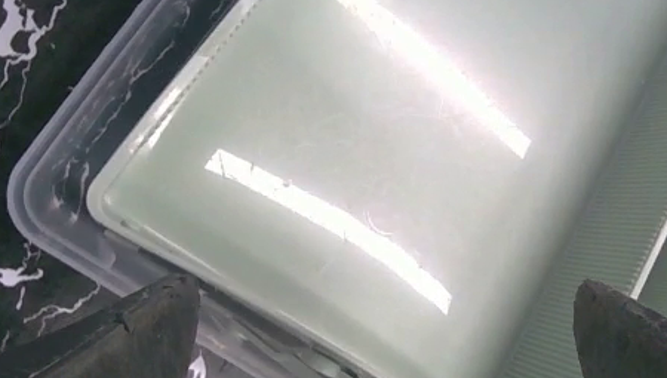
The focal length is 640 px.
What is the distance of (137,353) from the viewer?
11.7 centimetres

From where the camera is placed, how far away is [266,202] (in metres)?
0.283

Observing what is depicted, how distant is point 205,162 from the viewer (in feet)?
0.894

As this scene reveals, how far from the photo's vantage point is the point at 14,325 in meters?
0.353

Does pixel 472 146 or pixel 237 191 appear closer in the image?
pixel 237 191

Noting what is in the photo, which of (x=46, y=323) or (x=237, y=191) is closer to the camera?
(x=237, y=191)

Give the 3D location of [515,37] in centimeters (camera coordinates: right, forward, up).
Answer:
(9.6, 33.3, 8.0)

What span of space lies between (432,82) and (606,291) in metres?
0.203

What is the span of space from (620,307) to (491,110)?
22.4 centimetres

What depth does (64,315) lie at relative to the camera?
1.192 ft

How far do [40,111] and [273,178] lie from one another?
154mm

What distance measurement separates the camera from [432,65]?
0.315 metres

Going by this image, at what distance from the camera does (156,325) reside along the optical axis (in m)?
0.127

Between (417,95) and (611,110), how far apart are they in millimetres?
128

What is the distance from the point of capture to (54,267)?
1.186 feet

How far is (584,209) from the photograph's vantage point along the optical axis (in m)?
0.353

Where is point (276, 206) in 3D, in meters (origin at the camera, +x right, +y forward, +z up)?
(-0.024, 0.285, -0.008)

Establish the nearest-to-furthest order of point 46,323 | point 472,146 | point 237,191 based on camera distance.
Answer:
point 237,191 < point 472,146 < point 46,323

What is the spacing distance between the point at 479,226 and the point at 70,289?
0.742 feet

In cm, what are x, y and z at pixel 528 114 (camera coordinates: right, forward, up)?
(10.5, 33.8, 4.0)

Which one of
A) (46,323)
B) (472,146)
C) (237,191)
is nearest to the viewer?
(237,191)

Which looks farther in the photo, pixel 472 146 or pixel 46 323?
pixel 46 323

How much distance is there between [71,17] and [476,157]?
0.231 metres
